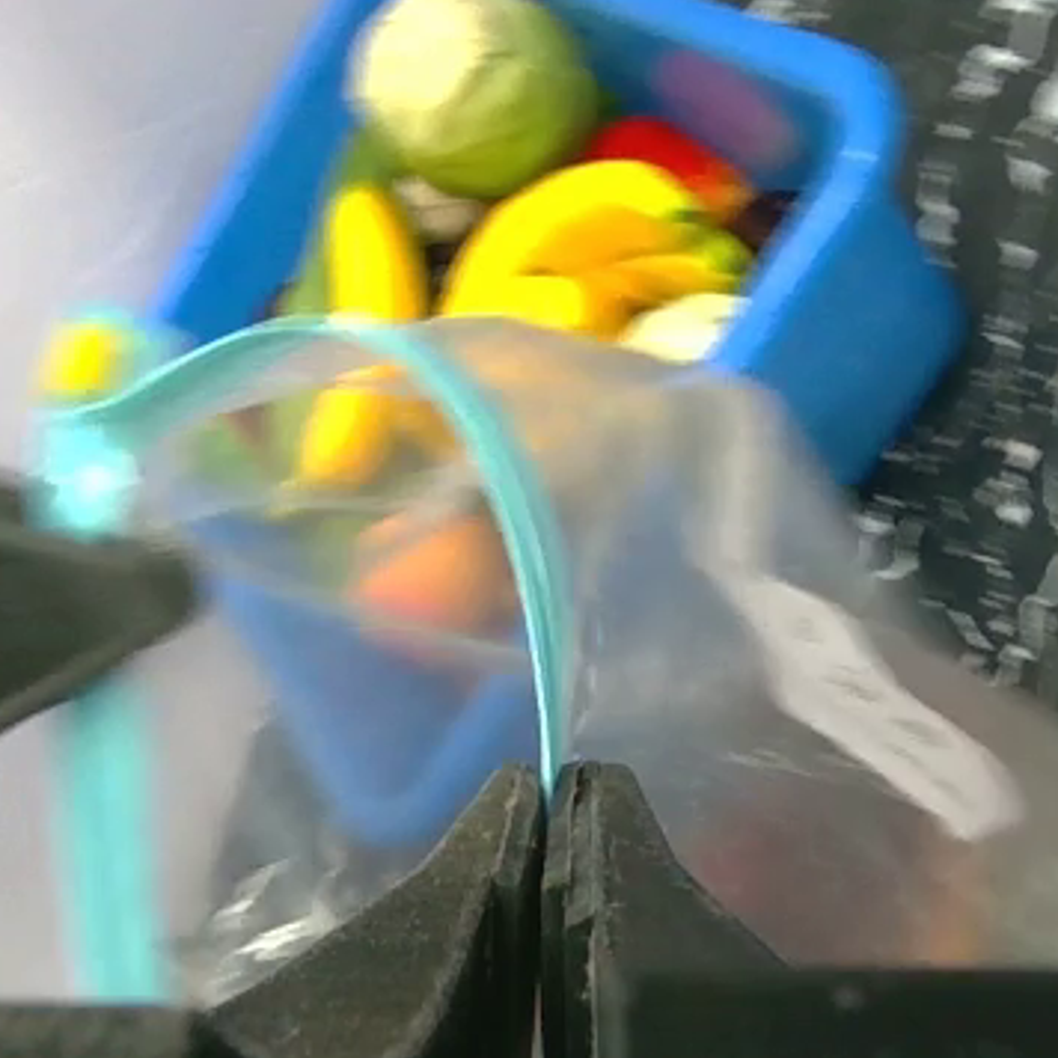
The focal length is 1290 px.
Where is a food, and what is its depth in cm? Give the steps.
Location: (468, 63)
Endpoints: (395, 152), (551, 14)
Apparent size = √((551 − 395)² + (152 − 14)²) = 208 px
Physical size ≈ 8.6 cm
Distance from the camera = focal length × physical size ÷ apparent size = 1290 × 8.6 ÷ 208 = 53.3 cm
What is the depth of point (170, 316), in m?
0.648
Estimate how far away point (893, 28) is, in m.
0.558
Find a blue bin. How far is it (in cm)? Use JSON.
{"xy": [845, 337], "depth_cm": 43.5}
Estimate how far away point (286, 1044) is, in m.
0.073
